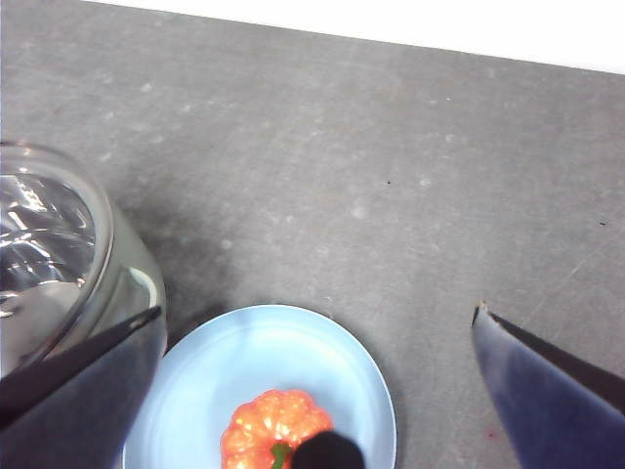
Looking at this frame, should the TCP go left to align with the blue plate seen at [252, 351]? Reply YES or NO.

YES

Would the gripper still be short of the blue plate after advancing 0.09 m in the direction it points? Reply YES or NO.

YES

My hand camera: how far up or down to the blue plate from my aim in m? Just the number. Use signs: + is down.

0.162

